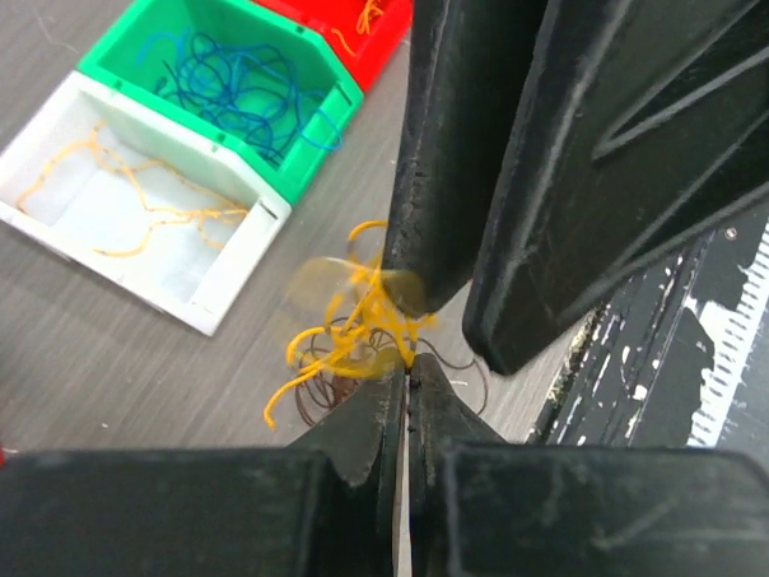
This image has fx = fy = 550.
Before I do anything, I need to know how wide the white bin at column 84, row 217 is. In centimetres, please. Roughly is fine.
12 centimetres
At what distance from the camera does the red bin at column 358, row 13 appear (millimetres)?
528 millimetres
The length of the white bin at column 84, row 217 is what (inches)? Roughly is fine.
7 inches
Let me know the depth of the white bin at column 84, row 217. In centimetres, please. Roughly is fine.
45 centimetres
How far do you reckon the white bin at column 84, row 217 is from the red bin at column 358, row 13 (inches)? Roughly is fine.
12 inches
